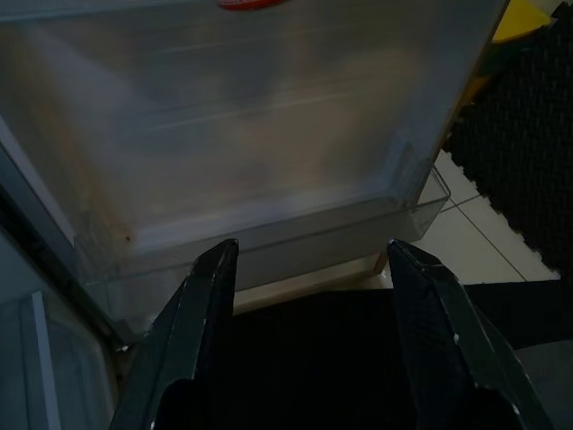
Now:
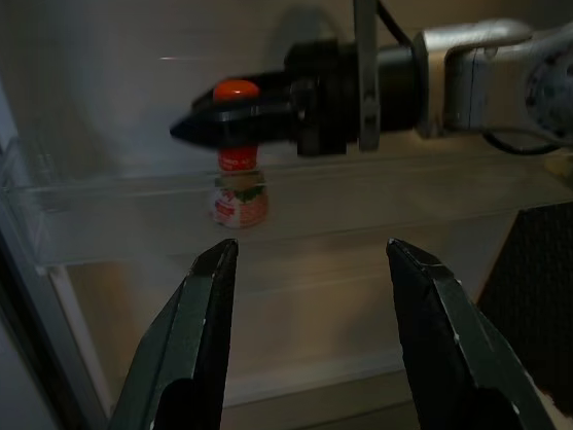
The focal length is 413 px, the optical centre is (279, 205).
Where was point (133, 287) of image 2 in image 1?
[71, 112]
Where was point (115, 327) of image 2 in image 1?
[62, 159]
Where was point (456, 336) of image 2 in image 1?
on the gripper
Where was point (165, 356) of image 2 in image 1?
on the gripper
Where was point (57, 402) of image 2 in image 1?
[21, 240]
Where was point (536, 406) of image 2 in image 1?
on the gripper
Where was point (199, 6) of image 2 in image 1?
out of view
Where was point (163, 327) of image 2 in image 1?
on the gripper
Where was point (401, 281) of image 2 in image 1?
on the gripper
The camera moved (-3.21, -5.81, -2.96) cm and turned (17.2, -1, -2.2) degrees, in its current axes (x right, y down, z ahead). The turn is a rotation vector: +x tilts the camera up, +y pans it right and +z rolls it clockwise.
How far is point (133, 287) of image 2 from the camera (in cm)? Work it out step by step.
Same point in image 1: (71, 112)
Lens distortion: small
Corrected for the turn = (71, 112) rotated by (-17.2, 1, 2.2) degrees = (86, 230)
Parallax in y = 230 - 287 = -57 px
Pixels from centre = 230 - 205 = 25 px
Depth = (focal length * move down - pixels from centre * move ahead) / parallax = (413 * (-5.81) - 25 * (-2.96)) / (-57) = (-2399.53 - (-74)) / (-57) = -2325.53 / (-57) = 40.8 cm
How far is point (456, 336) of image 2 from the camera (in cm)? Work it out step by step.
Same point in image 1: it moves with the camera, so can't triangulate
Estimated depth: about 7.1 cm
